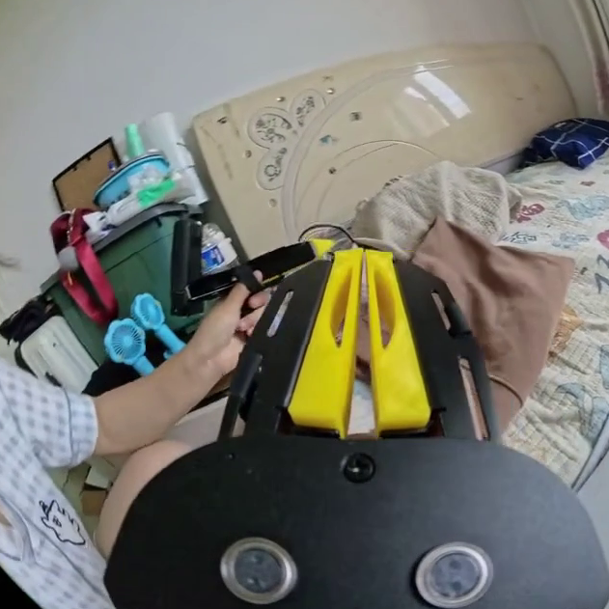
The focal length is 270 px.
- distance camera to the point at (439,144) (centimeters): 96
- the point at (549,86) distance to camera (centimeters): 86
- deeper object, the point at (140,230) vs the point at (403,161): point at (403,161)
